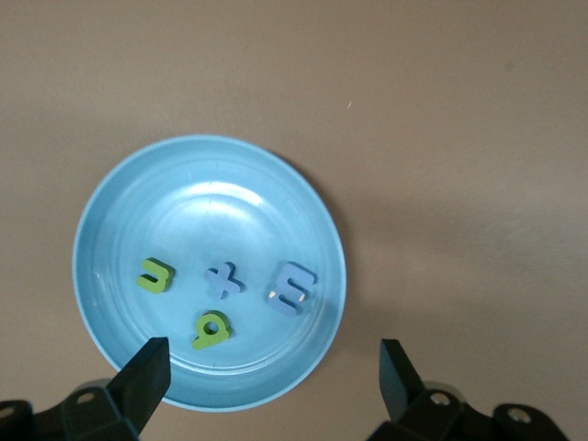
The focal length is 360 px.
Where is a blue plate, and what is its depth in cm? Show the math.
Position in the image: (118, 221)
Opposite edges: (209, 136), (209, 411)
Size in the image = 411 - 136 = 275 px
Real size ~ 19.8 cm
Distance = focal length * real size / size in the image = 360 * 19.8 / 275 = 25.9 cm
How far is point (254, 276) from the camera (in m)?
0.269
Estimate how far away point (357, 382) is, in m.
0.274
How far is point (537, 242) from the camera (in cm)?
25.0
